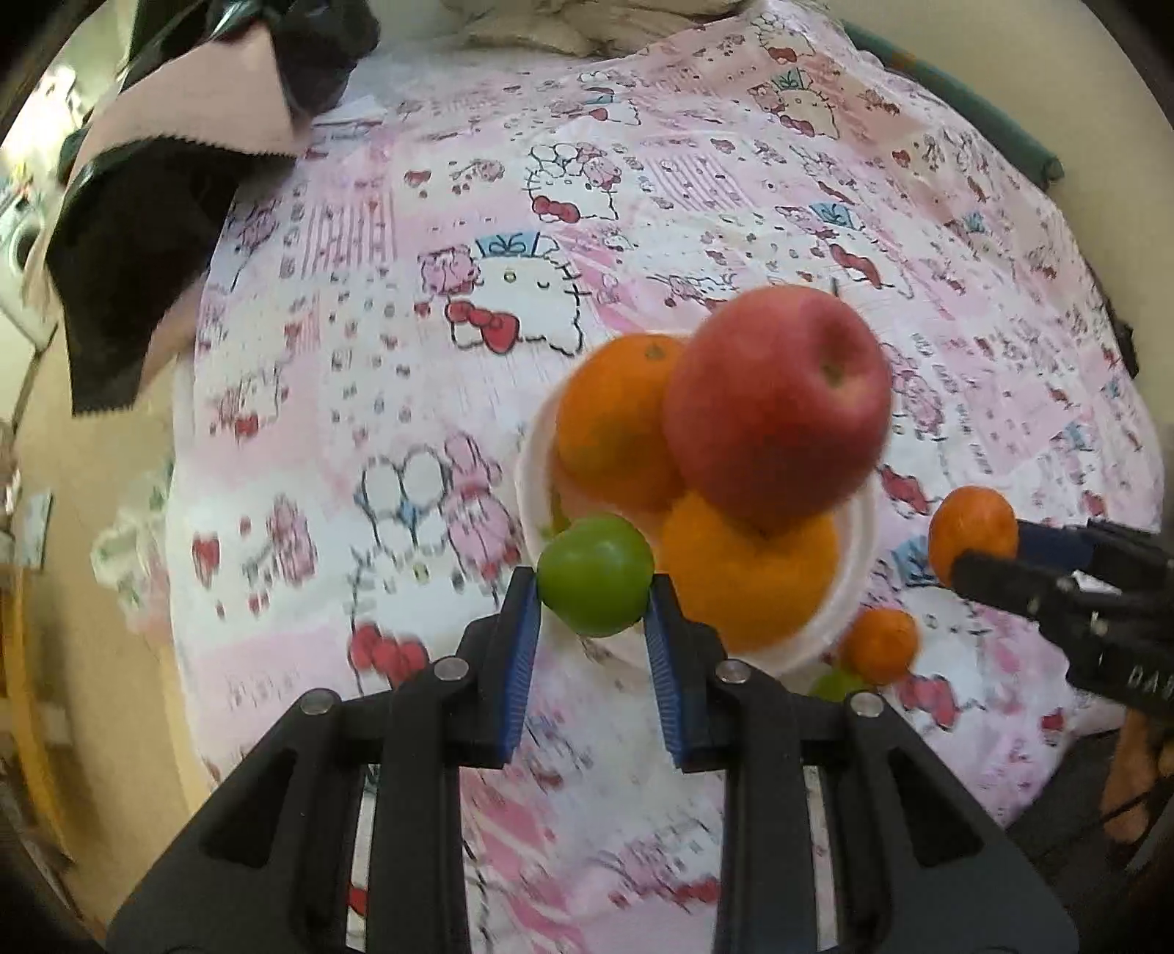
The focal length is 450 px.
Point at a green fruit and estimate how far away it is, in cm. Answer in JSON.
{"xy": [596, 568], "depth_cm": 10.8}
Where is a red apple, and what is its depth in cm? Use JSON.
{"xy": [776, 398], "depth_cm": 11.5}
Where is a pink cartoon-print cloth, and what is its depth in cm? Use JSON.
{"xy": [454, 240], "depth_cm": 31.5}
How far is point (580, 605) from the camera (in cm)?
10.9
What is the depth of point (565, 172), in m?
0.37
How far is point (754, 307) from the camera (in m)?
0.12
